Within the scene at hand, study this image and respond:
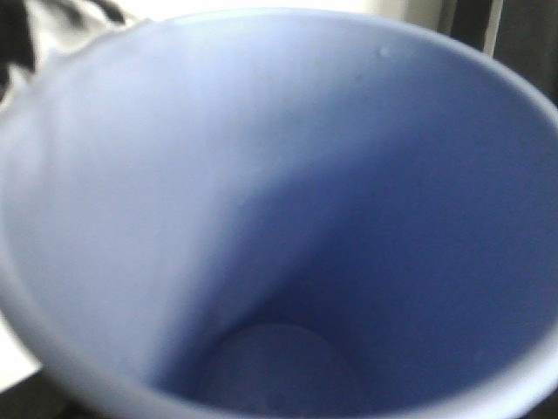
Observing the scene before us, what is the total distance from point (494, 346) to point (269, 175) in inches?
2.59

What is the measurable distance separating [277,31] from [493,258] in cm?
6.5

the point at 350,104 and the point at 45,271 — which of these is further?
the point at 350,104

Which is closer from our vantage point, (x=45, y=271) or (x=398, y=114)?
(x=45, y=271)

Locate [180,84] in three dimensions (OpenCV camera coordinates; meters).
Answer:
(-0.022, -0.025, 0.093)

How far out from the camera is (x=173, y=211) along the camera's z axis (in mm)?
107

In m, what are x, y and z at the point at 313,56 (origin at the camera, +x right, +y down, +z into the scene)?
(0.007, -0.032, 0.096)

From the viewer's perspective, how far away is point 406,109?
98mm

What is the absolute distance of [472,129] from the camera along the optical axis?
90mm

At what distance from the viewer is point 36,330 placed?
51 mm

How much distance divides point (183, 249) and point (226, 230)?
0.53 inches

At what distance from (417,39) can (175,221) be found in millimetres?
70

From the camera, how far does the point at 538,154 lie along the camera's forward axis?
77 millimetres

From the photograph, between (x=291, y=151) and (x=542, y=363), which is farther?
(x=291, y=151)

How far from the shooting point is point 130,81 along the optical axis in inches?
3.39

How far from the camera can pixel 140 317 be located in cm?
10.1

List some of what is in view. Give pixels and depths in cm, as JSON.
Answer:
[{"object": "pale blue cup", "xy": [175, 175], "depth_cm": 10.3}]

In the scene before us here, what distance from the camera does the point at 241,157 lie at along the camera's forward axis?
4.35 inches
